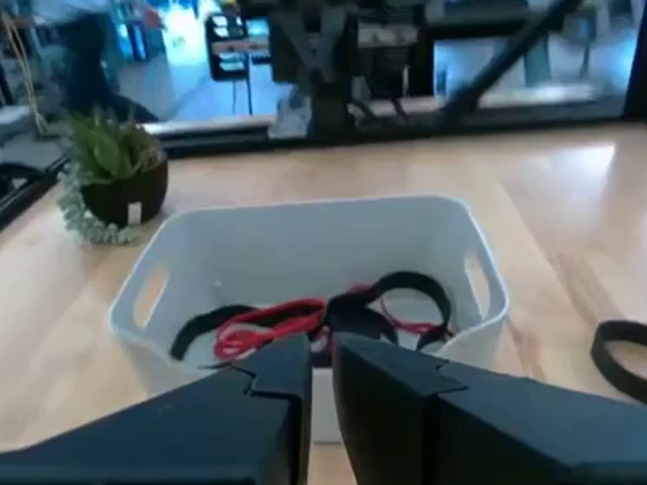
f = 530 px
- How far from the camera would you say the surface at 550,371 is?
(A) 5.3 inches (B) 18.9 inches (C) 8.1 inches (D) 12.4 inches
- (D)
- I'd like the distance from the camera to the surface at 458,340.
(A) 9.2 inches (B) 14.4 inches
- (A)
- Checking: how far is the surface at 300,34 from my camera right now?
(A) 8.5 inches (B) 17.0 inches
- (B)
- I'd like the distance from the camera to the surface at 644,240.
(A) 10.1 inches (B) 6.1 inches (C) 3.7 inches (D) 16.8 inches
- (D)
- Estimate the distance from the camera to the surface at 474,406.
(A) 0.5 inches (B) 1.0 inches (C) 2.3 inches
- (C)
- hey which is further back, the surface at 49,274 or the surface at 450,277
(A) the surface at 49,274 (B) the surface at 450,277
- (A)
